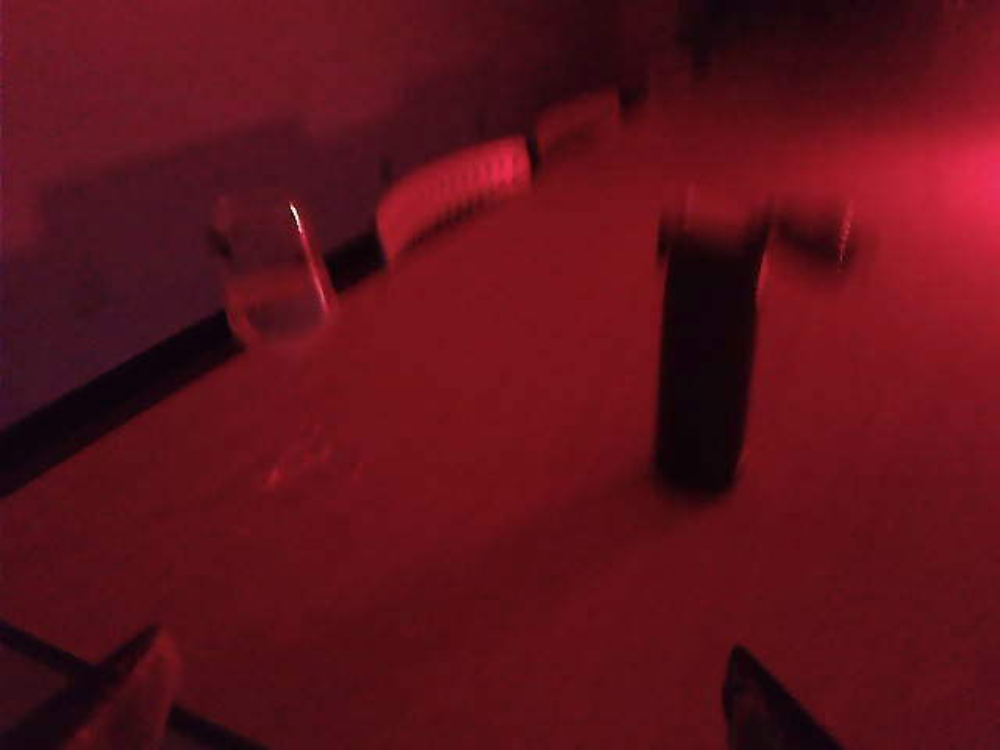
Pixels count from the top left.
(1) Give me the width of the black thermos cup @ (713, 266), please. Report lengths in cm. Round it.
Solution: 6
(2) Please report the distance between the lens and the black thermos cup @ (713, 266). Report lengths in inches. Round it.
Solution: 17
